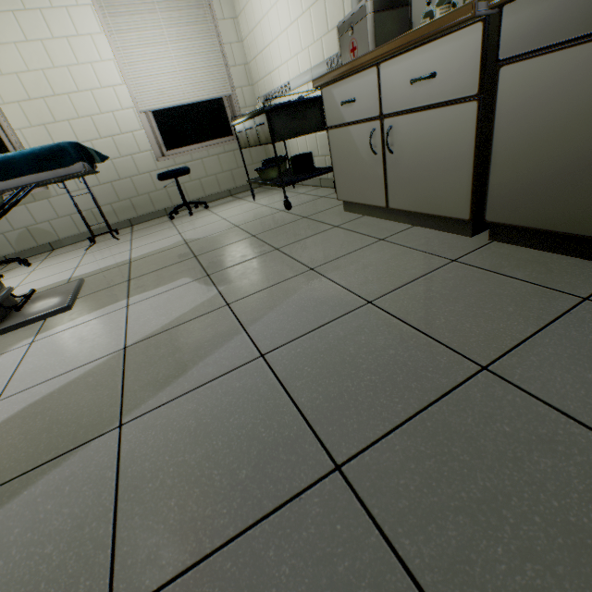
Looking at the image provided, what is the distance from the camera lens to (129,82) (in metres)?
3.65

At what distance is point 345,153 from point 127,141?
10.7ft

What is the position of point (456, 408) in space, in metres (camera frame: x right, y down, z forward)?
(0.41, 0.29, 0.75)

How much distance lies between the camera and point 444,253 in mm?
1480

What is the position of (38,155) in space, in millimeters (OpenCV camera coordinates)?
(-1330, -724, 1528)

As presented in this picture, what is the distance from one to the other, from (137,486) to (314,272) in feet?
3.85

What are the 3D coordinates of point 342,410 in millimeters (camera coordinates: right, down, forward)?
(129, 316, 819)

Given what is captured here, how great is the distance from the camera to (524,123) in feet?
3.75

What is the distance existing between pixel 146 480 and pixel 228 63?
4935 mm

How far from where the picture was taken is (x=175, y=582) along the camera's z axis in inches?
22.3

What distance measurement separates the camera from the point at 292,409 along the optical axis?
0.86 meters

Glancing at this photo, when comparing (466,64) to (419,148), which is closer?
(466,64)

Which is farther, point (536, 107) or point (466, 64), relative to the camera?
point (466, 64)

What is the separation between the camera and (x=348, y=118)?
6.49ft

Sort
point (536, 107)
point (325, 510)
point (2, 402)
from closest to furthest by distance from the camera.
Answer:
point (325, 510) < point (536, 107) < point (2, 402)

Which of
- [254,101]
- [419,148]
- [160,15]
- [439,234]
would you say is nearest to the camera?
[419,148]

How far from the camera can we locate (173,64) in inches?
148

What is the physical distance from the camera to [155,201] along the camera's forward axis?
4258mm

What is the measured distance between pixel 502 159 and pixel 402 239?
602mm

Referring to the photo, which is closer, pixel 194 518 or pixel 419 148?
pixel 194 518

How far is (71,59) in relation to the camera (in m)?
3.39

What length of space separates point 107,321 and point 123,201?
3.14m

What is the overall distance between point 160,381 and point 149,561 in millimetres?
574
